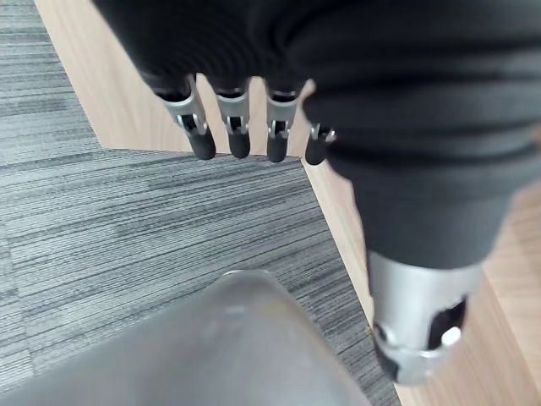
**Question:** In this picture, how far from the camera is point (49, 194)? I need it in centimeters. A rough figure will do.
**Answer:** 45

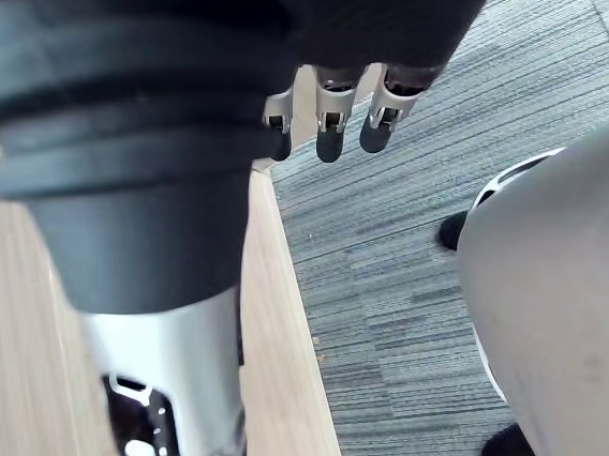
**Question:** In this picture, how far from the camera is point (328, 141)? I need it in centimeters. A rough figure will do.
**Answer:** 18

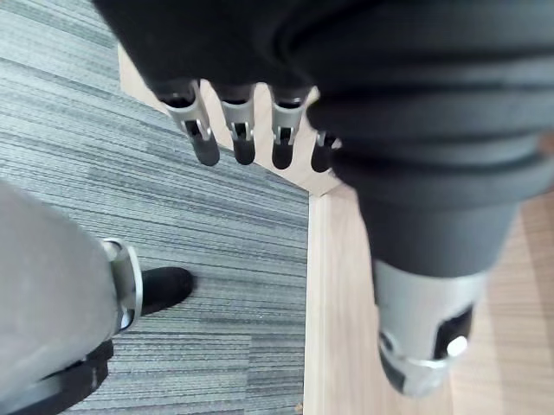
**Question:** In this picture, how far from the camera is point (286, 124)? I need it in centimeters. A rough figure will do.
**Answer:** 12

